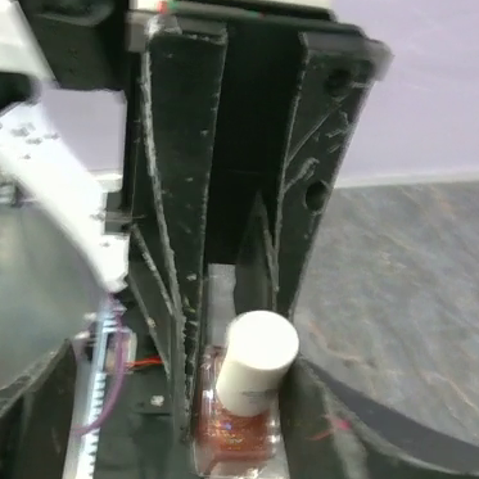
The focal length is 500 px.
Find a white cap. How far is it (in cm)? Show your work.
Position in the image: (263, 340)
Opposite edges: (225, 357), (287, 370)
Size in the image = √((287 - 225)² + (370 - 357)²) = 63 px
Actual size ≈ 1.4 cm
Distance from the camera = focal length · actual size / size in the image = 500 · 1.4 / 63 = 11.1 cm
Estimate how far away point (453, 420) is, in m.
0.522
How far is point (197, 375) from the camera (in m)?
0.152
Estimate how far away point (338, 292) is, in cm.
63.0
